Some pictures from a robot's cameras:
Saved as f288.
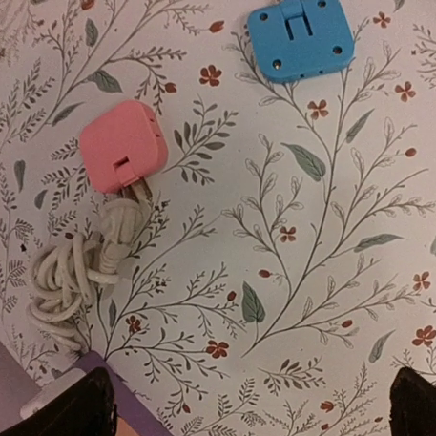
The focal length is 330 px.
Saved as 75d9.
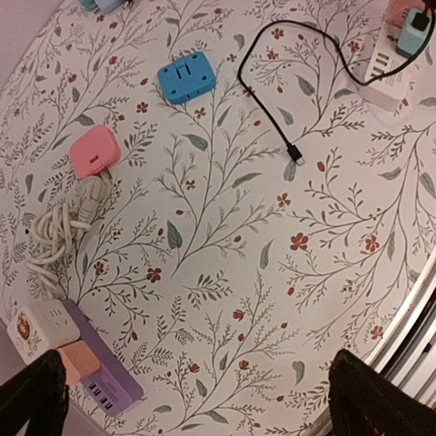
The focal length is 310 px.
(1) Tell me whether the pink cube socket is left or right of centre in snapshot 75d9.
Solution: left
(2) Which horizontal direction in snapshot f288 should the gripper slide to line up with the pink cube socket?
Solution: left
